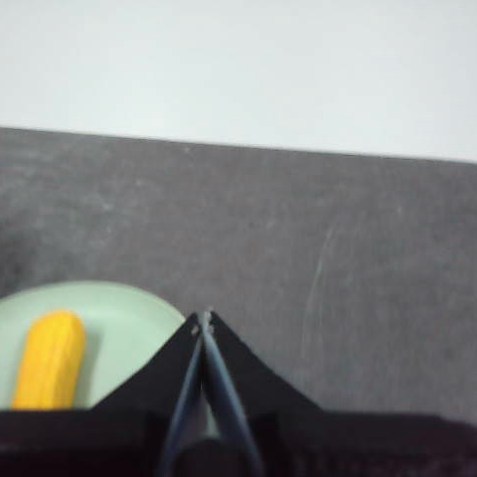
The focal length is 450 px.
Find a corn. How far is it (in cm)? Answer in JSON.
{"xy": [55, 340], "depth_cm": 31.6}
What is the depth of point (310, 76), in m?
0.713
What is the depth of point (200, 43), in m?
0.721
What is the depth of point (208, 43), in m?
0.719
